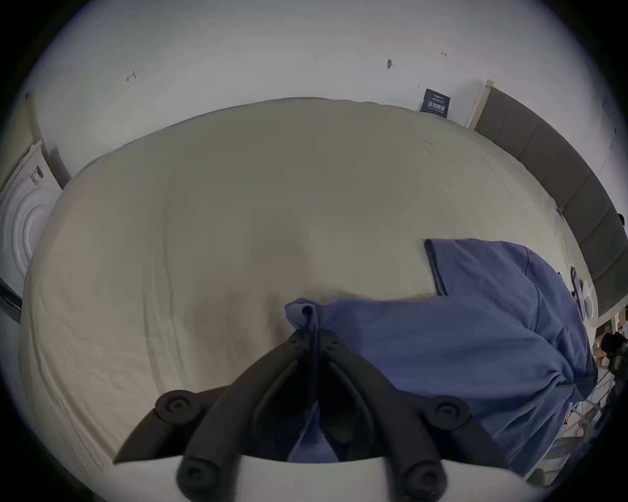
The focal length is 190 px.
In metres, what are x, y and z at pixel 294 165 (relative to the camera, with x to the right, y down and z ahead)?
(-0.027, -0.118, 0.244)

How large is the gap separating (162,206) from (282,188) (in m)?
0.167

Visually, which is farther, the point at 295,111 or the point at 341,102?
the point at 341,102

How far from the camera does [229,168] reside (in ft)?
0.777

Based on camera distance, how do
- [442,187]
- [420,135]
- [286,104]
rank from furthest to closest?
[286,104], [420,135], [442,187]

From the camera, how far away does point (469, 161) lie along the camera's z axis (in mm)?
336

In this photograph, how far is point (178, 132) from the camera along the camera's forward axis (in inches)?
14.41

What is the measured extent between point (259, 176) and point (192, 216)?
98 millimetres

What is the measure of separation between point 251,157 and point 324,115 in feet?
0.891

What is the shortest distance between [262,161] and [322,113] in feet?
0.954

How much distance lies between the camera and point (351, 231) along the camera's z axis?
0.203 meters

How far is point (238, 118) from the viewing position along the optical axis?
38.9 cm

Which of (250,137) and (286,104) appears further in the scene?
(286,104)

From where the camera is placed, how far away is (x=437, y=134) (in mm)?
413

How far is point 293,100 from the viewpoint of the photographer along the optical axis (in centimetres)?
51.5

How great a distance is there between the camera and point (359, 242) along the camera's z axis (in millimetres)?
198

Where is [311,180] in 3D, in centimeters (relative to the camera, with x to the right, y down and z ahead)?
(-0.3, -8.9, 22.9)

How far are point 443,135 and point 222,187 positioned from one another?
2.029 ft

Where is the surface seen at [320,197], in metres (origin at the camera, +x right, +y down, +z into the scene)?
(0.007, -0.064, 0.217)

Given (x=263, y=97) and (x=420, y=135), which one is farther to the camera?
(x=263, y=97)

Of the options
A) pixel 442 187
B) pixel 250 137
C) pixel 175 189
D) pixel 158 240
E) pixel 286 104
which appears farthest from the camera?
pixel 286 104

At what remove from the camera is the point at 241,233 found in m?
0.190

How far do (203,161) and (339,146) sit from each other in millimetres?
225
